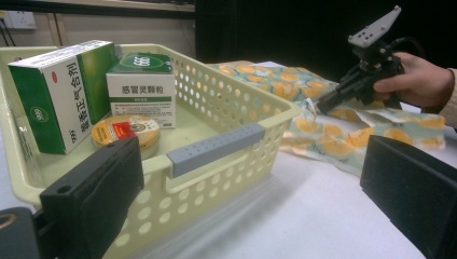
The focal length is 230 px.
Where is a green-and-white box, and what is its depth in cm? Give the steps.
Pixel: (140, 77)
Endpoints: (109, 90), (174, 90)
Apparent span = 174 - 109 = 65 px
True span ~ 7.3 cm
Depth = focal length * true span / apparent span = 230 * 7.3 / 65 = 25.8 cm
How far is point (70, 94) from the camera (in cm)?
23.9
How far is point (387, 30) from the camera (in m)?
0.34
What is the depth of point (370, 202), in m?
0.24
